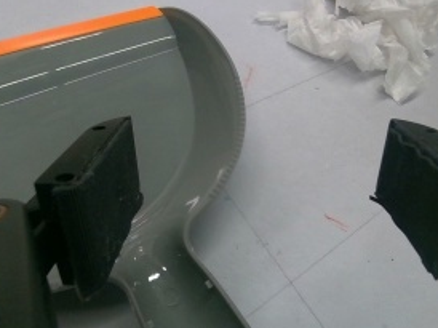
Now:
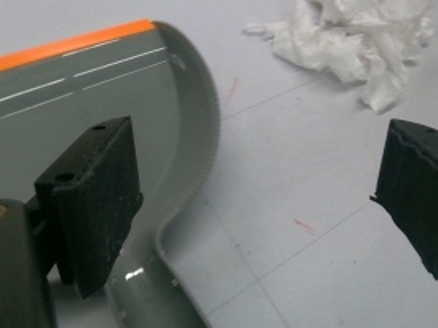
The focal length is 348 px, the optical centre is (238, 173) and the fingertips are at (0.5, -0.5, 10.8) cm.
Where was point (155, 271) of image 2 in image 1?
[184, 272]
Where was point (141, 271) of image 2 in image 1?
[165, 272]
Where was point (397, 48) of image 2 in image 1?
[417, 35]
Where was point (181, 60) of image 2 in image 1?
[192, 48]
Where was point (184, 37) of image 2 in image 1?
[198, 23]
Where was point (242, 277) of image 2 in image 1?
[273, 279]
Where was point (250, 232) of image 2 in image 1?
[277, 230]
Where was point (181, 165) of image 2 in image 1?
[198, 158]
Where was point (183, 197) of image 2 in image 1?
[206, 192]
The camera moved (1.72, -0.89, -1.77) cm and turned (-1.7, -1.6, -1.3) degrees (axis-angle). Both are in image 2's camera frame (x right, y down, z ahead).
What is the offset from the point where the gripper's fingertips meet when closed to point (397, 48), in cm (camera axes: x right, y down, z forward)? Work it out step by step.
Match in image 1: (417, 35)
Lens distortion: small
With the camera's turn undone = (417, 35) rotated by (1.7, 1.6, 1.3) degrees = (435, 25)
Disparity in x = 435 − 397 = 38 px
Pixels from centre = 435 − 238 = 197 px
Depth = (focal length × move right − pixels from centre × move ahead) ÷ disparity = (348 × 1.72 − 197 × (-1.77)) ÷ 38 = (598.56 − (-348.69)) ÷ 38 = 947.25 ÷ 38 = 24.9 cm
Right of the camera = (x − centre x) × depth ÷ focal length = (397 − 238) × 24.9 ÷ 348 = 11.4 cm
Down from the camera = (y − centre y) × depth ÷ focal length = (48 − 173) × 24.9 ÷ 348 = -8.9 cm
Offset = (right, down, depth) − fingertips = (11.4, -8.9, 24.9) − (0.5, -0.5, 10.8) = (10.9, -8.4, 14.1) cm
Would closing now pinch that exact spot? no
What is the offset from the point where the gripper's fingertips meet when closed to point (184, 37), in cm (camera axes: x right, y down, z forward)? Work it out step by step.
Match in image 1: (198, 23)
Lens distortion: small
With the camera's turn undone = (198, 23) rotated by (1.7, 1.6, 1.3) degrees = (211, 10)
Disparity in x = 211 − 184 = 27 px
Pixels from centre = 211 − 238 = -27 px
Depth = (focal length × move right − pixels from centre × move ahead) ÷ disparity = (348 × 1.72 − (-27) × (-1.77)) ÷ 27 = (598.56 − 47.79) ÷ 27 = 550.77 ÷ 27 = 20.4 cm
Right of the camera = (x − centre x) × depth ÷ focal length = (184 − 238) × 20.4 ÷ 348 = -3.2 cm
Down from the camera = (y − centre y) × depth ÷ focal length = (37 − 173) × 20.4 ÷ 348 = -8.0 cm
Offset = (right, down, depth) − fingertips = (-3.2, -8.0, 20.4) − (0.5, -0.5, 10.8) = (-3.7, -7.5, 9.6) cm
Would closing now pinch that exact spot? no
